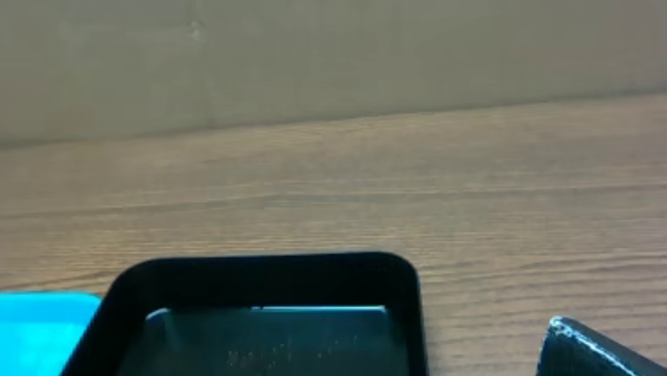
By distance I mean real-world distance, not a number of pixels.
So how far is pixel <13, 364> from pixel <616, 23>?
That's roughly 590 mm.

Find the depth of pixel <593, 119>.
It's 573 mm away.

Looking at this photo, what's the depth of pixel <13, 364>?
Depth: 352 mm.

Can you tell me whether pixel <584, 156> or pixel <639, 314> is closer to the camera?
Pixel <639, 314> is nearer.

